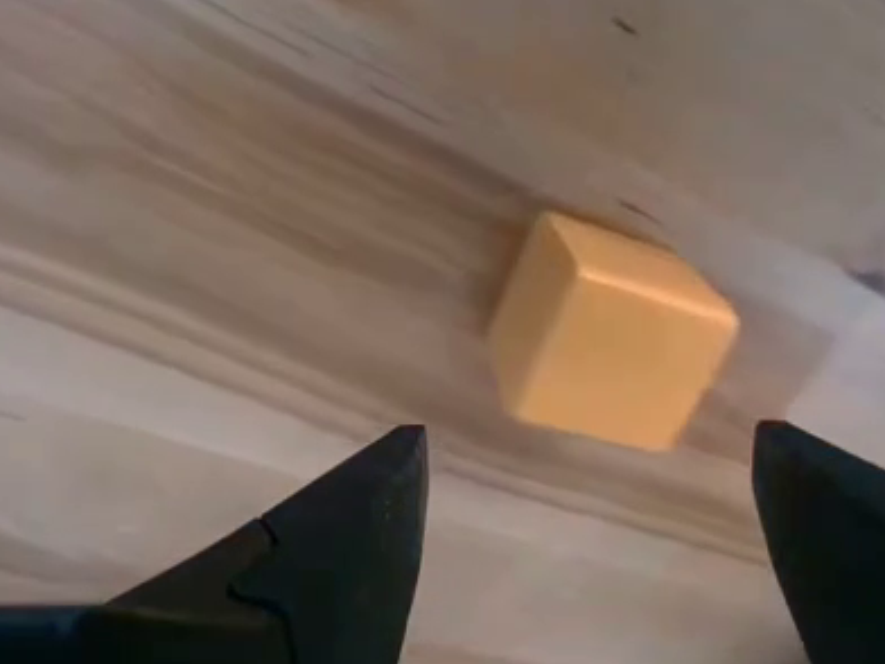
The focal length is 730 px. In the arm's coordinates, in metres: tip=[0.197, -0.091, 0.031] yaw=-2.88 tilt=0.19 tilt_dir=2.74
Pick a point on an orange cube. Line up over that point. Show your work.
Orange cube: pixel (610, 330)
Going straight down, the gripper lands at: (578, 399)
Error right in the image ≈ 0.006 m
Error up in the image ≈ 0.013 m
Image right, in the arm's axes = (cos(yaw), sin(yaw)) = (cos(-2.88), sin(-2.88)) = (-0.966, -0.259)
Image up, in the arm's axes = (-sin(yaw), cos(yaw)) = (0.259, -0.966)
Move = error right · image right + error up · image up = 0.006 · (-0.966, -0.259) + 0.013 · (0.259, -0.966) = (-0.002, -0.014) m
Goal = tip + move = (0.197, -0.091) + (-0.002, -0.014) = (0.195, -0.105) m
Distance to move = √((-0.002)² + (-0.014)²) = 0.014 m
Lined up before the move (within 0.02 m)? 0.014 < 0.02, so yes
